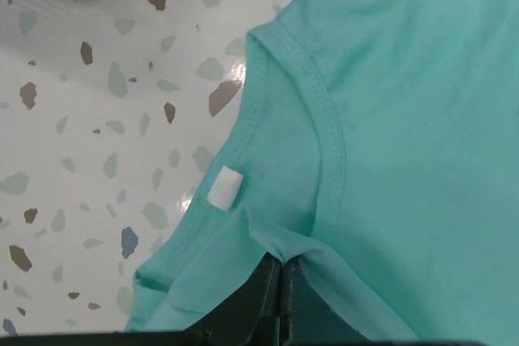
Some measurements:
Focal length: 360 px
Operator: How wide does the white tag at (224, 187) measure in mm? Leave out the unit.
Robot: 15
Operator: Looking at this photo, what's the depth of the collar at (326, 114) in mm? Leave out the unit.
Robot: 214
Operator: Roughly how long would you say the white tag at (224, 187) is in mm? Leave out the unit.
Robot: 24
Operator: what depth is the teal shirt at (446, 161) at
In mm, please. Leave out the unit.
Robot: 211
